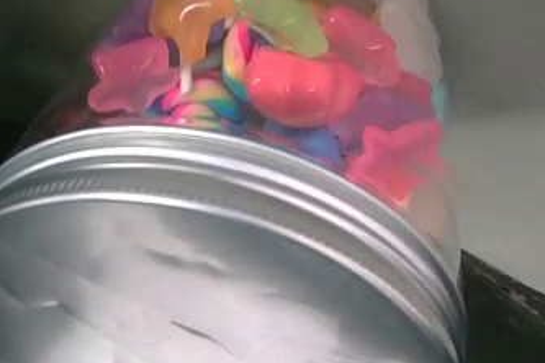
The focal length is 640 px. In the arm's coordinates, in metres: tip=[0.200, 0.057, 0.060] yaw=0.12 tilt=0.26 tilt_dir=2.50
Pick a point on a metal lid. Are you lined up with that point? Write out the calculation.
Metal lid: at (189, 304)
Spot straight below the gripper: (217, 249)
Gap right in the image ≈ 0.006 m (as if seen from straight overhead; perspective puts the point's pixel left of the landing spot)
Gap up in the image ≈ 0.043 m (as if seen from straight overhead; perspective puts the point's pixel below the landing spot)
Image right, in the arm's axes = (cos(yaw), sin(yaw)) = (cos(0.12), sin(0.12)) = (0.993, 0.120)
Image up, in the arm's axes = (-sin(yaw), cos(yaw)) = (-0.120, 0.993)
Move = gap right × image right + gap up × image up = 0.006 × (0.993, 0.120) + 0.043 × (-0.120, 0.993) = (0.001, 0.043) m
Target = tip + move = (0.200, 0.057) + (0.001, 0.043) = (0.201, 0.100) m
Distance to move = √(0.001² + 0.043²) = 0.043 m
Lined up (within 0.02 m)? 0.043 ≥ 0.02, so no
